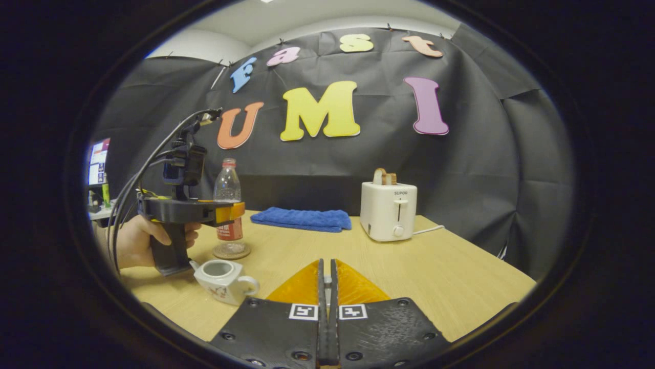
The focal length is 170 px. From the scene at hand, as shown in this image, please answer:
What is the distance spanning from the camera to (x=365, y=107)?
593 mm

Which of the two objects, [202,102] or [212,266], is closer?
[212,266]

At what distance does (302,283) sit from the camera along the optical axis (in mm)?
101

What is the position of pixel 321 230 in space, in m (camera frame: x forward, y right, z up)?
(0.532, -0.016, -0.109)

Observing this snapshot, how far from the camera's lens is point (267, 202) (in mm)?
788

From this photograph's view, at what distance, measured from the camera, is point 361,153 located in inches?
24.99

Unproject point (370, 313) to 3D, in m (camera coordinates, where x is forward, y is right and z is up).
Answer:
(0.061, 0.021, -0.062)

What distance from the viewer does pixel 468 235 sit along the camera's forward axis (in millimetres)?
561

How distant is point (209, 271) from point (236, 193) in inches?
8.06

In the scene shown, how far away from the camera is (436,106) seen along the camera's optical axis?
485 mm

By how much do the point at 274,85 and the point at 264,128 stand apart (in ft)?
1.043

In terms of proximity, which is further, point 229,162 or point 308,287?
point 229,162

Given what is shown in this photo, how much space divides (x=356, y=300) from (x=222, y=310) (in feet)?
0.670

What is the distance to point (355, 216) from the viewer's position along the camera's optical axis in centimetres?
70.8

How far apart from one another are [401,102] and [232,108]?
0.951 meters

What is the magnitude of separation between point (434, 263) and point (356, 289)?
295 mm

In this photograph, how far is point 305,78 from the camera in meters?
0.653

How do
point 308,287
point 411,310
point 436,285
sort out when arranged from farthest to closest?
point 436,285, point 308,287, point 411,310

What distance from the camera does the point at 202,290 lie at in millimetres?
173

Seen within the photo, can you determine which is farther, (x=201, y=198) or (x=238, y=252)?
(x=201, y=198)

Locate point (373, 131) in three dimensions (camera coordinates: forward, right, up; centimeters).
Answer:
(60.2, 18.7, 30.8)

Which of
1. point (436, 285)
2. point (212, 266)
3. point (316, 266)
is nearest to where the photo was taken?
point (316, 266)

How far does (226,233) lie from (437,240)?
1.773 ft
